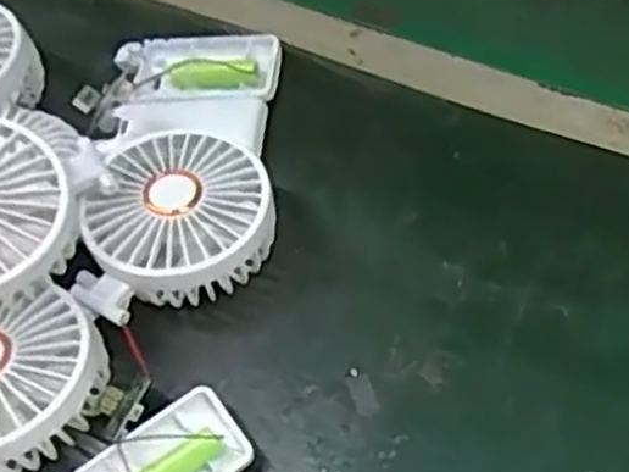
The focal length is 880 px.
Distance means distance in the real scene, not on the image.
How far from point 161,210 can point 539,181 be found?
0.190 m

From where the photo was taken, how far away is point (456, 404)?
0.410 metres

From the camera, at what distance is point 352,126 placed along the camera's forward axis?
1.682 feet

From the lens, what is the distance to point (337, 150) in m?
0.505

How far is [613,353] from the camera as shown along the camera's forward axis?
40.4cm

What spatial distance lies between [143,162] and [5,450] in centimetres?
14.9

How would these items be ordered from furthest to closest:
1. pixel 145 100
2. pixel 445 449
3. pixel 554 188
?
pixel 145 100, pixel 554 188, pixel 445 449

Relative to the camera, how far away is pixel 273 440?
42.3 centimetres

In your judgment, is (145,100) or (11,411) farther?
(145,100)

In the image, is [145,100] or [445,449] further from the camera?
[145,100]

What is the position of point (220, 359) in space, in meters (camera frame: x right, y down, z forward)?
(-0.043, 0.061, 0.454)

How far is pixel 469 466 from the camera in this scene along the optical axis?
393 mm

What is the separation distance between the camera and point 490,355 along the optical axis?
1.376ft

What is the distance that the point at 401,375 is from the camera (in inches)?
16.66

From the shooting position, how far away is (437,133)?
497 millimetres

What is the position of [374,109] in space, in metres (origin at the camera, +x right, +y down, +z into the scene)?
(0.037, -0.073, 0.517)

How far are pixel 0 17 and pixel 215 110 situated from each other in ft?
0.441

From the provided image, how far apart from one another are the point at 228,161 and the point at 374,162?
80 mm

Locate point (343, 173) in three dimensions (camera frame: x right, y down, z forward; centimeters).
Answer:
(1.8, -3.4, 49.4)

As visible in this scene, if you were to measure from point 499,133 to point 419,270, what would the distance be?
3.81 inches

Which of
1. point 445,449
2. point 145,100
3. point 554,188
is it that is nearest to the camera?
point 445,449

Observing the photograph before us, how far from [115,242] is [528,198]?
0.204 metres
